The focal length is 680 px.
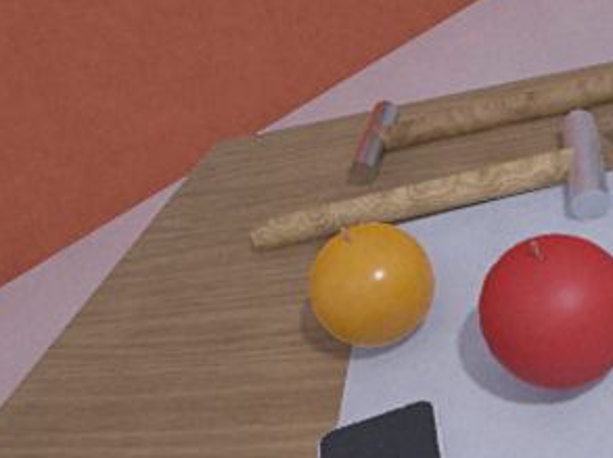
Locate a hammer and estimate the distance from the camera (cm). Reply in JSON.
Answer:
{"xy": [511, 109], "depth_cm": 57.0}

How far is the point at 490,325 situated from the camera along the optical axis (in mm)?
336

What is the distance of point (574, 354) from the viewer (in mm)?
309

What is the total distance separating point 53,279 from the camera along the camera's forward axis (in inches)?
104.14

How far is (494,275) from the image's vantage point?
1.123ft

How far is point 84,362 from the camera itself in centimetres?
59.1

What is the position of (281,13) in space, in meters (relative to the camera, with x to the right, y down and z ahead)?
(-0.092, -0.866, 2.792)

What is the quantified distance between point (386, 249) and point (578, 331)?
13.5 cm

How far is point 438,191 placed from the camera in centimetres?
51.7

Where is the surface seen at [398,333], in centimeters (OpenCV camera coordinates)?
(5.6, 6.4, 41.4)

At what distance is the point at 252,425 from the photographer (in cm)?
44.6

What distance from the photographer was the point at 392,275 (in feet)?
1.31

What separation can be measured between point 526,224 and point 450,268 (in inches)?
2.53
